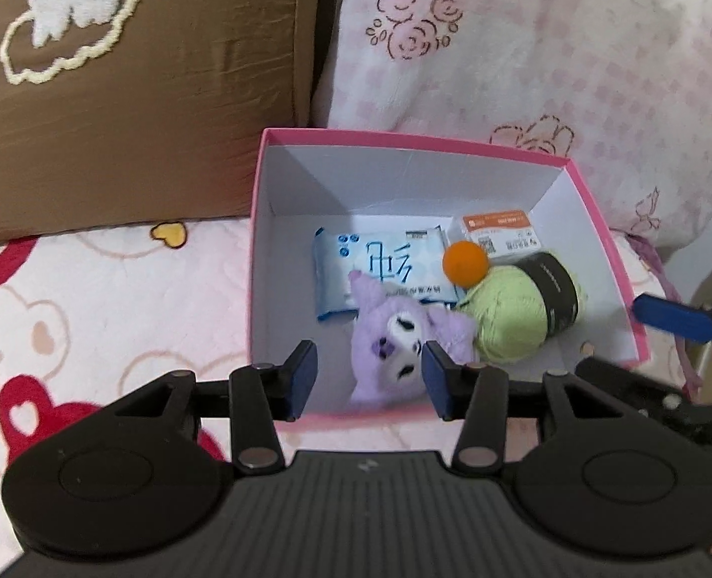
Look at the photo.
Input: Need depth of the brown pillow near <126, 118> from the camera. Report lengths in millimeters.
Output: around 219 mm
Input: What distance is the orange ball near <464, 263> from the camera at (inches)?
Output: around 11.5 in
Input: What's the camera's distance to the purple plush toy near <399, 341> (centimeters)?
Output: around 25.0 cm
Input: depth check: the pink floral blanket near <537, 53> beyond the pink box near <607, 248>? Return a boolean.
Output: false
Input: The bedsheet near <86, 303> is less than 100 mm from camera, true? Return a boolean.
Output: false
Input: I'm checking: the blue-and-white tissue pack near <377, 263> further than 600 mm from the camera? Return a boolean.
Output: false
